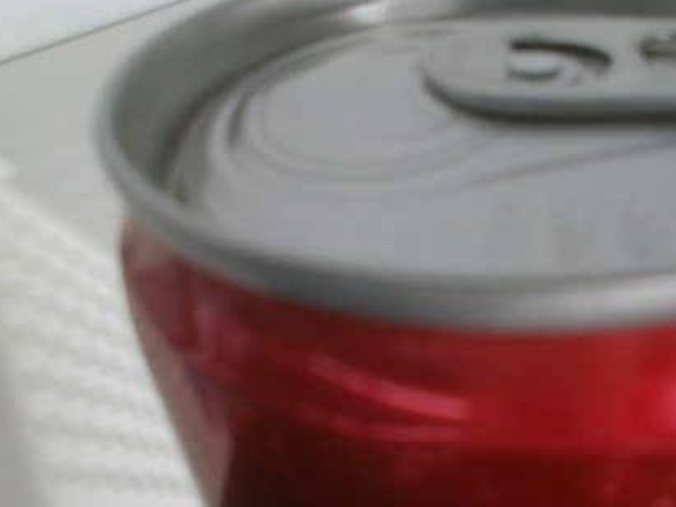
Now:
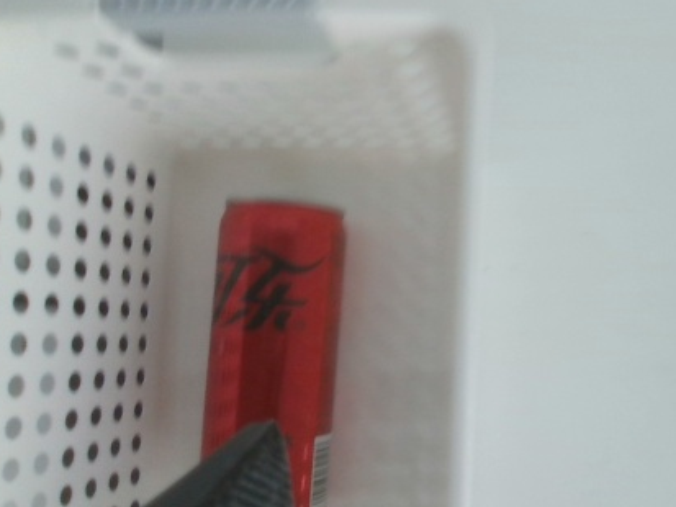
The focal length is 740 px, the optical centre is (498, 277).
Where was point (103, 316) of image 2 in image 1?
out of view
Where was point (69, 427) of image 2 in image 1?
out of view
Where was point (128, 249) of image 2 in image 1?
out of view
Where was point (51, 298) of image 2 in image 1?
out of view
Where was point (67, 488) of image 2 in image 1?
out of view
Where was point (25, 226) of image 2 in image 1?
out of view
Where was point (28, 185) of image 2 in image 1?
out of view
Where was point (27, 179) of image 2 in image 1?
out of view
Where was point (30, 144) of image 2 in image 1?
out of view
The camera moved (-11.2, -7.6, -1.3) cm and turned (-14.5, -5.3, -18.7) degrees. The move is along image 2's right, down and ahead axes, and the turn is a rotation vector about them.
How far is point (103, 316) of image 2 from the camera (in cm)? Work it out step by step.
In image 1: out of view, so can't triangulate
Depth ≈ 31.7 cm
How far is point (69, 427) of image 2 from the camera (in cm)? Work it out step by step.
In image 1: out of view, so can't triangulate
Depth ≈ 29.3 cm
